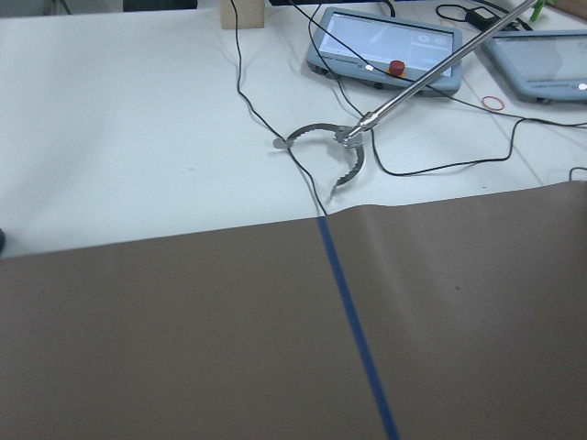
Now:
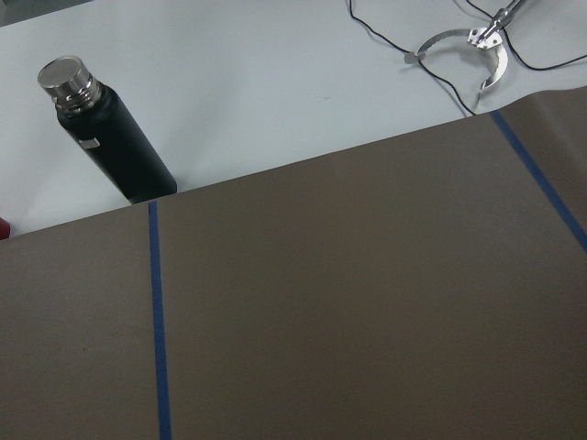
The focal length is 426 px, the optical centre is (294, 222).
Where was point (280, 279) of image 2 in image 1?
out of view
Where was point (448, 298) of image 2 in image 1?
out of view
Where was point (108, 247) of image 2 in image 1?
out of view
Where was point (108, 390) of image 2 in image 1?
out of view
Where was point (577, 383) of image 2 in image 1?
out of view
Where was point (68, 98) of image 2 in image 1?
out of view
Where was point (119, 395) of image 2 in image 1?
out of view
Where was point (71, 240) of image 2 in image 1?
out of view
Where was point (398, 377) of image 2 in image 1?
out of view
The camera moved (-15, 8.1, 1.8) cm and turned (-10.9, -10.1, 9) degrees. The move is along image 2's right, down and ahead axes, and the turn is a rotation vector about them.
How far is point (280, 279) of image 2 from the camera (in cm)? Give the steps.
In image 1: out of view, so can't triangulate
Depth by eye ≈ 39.4 cm
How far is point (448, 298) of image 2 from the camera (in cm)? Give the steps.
In image 1: out of view, so can't triangulate
Depth by eye ≈ 35.8 cm
